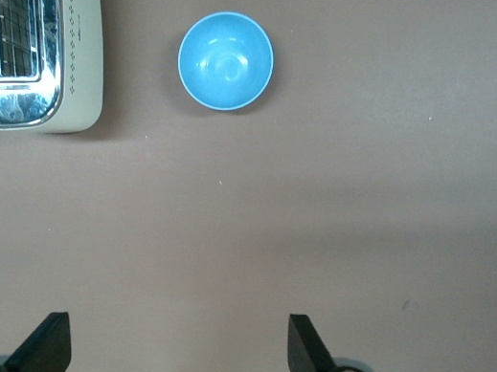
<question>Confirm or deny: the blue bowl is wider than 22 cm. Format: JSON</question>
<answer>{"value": false}</answer>
